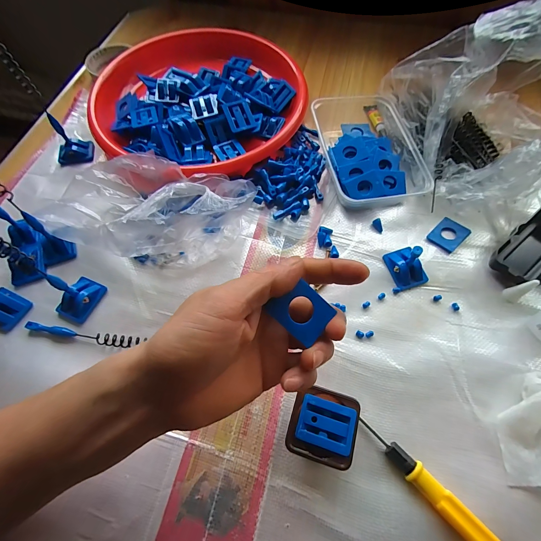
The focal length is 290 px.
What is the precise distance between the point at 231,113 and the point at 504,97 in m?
0.372

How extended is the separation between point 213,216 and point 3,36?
1.085m

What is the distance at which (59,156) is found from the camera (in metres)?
0.401

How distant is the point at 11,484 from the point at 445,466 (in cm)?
31.2

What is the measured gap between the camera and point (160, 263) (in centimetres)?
32.8

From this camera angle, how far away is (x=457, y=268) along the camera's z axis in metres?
0.320

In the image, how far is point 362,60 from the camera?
498 mm

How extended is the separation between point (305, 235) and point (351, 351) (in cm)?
14.1

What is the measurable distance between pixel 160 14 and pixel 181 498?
0.785 m

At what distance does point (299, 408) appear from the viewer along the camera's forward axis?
0.244 meters

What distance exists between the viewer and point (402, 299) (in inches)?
12.22

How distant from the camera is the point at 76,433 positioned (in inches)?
6.42

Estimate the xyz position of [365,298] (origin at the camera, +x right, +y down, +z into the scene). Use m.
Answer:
(0.102, 0.030, 0.311)

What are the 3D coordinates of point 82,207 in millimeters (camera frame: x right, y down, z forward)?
(-198, -66, 306)

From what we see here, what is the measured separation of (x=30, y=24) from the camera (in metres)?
0.921

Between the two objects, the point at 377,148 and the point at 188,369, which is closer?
the point at 188,369

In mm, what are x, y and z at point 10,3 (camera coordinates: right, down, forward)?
(-766, -788, 855)

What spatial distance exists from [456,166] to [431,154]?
0.107ft

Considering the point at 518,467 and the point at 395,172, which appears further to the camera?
the point at 395,172

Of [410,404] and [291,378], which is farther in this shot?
[410,404]

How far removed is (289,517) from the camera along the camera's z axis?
23.2cm

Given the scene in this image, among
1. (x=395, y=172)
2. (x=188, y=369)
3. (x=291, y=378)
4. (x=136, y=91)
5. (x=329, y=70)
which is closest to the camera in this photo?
(x=188, y=369)

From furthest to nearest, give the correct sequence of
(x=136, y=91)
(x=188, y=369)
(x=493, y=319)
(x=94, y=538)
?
(x=136, y=91), (x=493, y=319), (x=94, y=538), (x=188, y=369)
